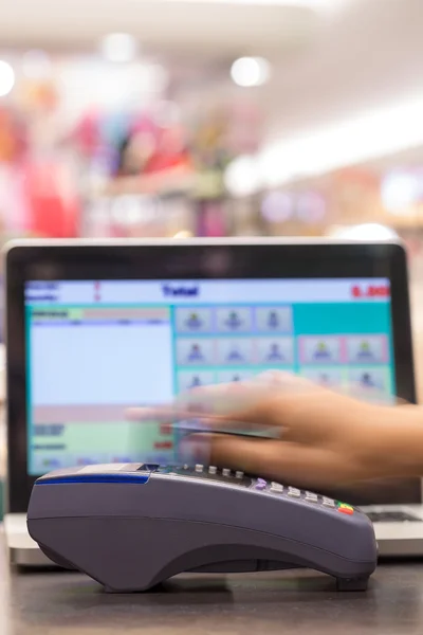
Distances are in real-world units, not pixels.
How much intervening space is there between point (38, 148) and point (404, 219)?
2.54 meters

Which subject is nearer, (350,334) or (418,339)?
(350,334)

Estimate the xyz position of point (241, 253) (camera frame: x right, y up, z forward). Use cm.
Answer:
(3, 5, 75)

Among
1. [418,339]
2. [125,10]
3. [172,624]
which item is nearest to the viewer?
[172,624]

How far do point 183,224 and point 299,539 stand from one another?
3003mm

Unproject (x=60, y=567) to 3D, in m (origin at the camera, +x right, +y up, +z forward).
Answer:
(-0.10, -0.17, 0.61)

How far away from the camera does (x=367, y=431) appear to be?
1.80 ft

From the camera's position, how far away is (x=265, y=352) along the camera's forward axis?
0.75 metres

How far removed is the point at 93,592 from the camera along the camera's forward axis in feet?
1.82

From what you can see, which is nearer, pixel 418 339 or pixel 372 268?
pixel 372 268

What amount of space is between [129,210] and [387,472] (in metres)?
3.70

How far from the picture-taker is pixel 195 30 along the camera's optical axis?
2439 mm

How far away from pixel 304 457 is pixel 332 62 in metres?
4.78

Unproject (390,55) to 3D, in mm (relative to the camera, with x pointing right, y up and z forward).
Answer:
(962, 1405, 4836)

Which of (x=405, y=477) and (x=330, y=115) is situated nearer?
(x=405, y=477)

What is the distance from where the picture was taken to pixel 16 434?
2.30ft

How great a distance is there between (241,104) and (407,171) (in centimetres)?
234

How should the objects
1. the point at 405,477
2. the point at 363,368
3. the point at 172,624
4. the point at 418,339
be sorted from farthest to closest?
1. the point at 418,339
2. the point at 363,368
3. the point at 405,477
4. the point at 172,624

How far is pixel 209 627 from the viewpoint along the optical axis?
48 centimetres

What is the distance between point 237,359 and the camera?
0.75m

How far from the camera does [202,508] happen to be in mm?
530

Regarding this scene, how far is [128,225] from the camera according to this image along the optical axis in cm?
396

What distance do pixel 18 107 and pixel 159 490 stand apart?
4826mm
